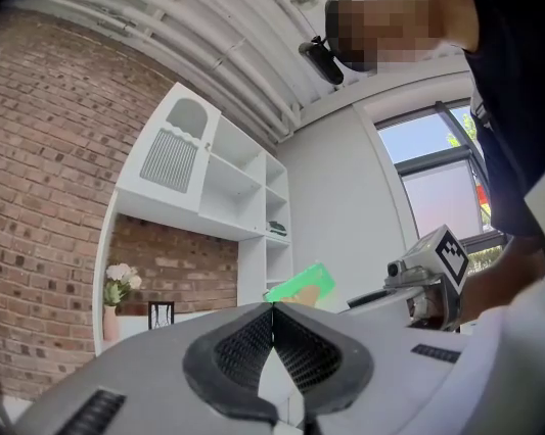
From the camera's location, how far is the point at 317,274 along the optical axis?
0.157 m

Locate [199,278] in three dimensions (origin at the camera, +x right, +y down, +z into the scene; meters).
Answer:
(-0.437, 0.364, 0.836)

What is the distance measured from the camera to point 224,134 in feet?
3.205

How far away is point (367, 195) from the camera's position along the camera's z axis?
1166 millimetres

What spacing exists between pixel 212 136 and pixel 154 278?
79.6cm

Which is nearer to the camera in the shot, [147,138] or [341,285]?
[147,138]

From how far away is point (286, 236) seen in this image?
1.121 m

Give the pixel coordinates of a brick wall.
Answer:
(37, 167)

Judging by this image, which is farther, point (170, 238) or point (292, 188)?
point (292, 188)

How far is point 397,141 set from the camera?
1393mm

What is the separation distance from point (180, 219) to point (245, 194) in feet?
1.761

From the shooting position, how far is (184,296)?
2.397ft

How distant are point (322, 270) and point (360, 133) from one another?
1748 mm

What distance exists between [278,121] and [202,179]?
133.5 centimetres

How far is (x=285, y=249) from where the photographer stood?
1.143 metres

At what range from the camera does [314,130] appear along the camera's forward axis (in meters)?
1.738

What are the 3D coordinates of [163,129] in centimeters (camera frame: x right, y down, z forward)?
(-46.1, -37.7, 52.2)

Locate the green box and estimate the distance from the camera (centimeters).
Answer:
(301,284), 15.0 centimeters

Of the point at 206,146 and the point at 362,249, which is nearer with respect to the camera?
the point at 206,146
